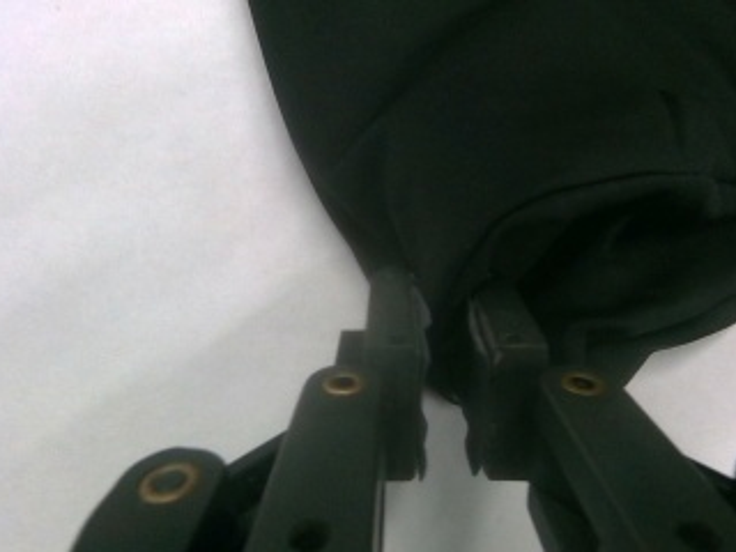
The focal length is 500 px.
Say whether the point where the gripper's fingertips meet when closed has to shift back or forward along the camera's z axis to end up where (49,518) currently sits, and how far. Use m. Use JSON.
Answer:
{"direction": "back", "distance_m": 0.023}

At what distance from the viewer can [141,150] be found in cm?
12.1

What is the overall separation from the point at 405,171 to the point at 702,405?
10.2cm

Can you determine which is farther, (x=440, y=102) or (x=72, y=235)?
(x=440, y=102)

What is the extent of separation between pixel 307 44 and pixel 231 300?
0.07 meters

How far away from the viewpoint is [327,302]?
115mm

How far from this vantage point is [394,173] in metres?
0.12

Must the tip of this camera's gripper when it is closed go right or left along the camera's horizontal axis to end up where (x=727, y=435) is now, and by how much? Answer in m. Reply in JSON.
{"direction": "right", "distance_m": 0.082}

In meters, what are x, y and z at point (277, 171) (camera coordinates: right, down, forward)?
(-0.022, -0.026, 0.125)

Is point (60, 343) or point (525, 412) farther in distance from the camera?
point (60, 343)

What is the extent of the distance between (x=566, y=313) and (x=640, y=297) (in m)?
0.03

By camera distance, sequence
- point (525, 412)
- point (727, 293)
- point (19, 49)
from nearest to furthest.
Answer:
point (525, 412), point (19, 49), point (727, 293)

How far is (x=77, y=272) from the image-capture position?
10.7cm

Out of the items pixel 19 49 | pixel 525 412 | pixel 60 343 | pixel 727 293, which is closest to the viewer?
pixel 525 412

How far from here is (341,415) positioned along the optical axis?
66 mm

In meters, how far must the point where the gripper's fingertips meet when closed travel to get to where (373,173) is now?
0.03

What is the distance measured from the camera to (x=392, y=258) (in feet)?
0.36

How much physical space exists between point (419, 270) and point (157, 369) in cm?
5.7

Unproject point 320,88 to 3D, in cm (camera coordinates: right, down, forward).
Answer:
(-1.1, -4.6, 12.2)

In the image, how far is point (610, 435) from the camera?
2.39 inches

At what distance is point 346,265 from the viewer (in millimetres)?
109

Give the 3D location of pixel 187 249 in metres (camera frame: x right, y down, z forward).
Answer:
(-0.040, -0.006, 0.114)

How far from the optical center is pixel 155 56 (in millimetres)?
132

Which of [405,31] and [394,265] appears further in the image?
[405,31]

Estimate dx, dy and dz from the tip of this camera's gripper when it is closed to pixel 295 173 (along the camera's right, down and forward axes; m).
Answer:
(-0.031, -0.032, 0.006)

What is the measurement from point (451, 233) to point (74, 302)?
3.16 inches

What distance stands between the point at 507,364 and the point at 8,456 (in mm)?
90
